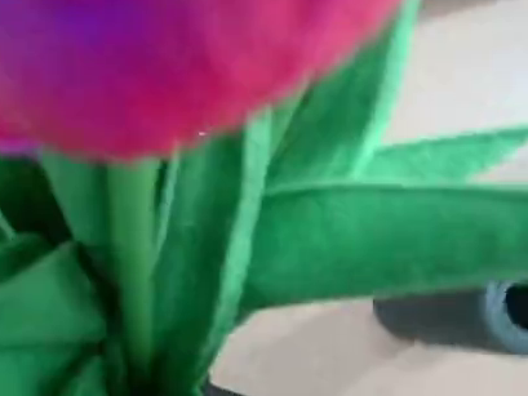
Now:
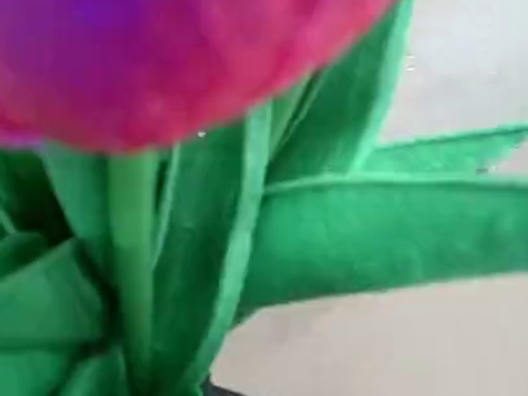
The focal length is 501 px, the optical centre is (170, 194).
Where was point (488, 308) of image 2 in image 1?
out of view
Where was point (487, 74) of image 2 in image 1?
out of view
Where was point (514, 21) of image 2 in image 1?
out of view
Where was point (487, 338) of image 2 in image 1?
out of view
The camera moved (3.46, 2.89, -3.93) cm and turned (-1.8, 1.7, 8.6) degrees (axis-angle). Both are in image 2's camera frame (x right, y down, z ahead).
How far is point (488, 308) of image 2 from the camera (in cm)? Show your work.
Match in image 1: out of view, so can't triangulate
Depth by eye ≈ 69.5 cm
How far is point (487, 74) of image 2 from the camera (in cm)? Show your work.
Match in image 1: out of view, so can't triangulate
Depth by eye ≈ 77.0 cm
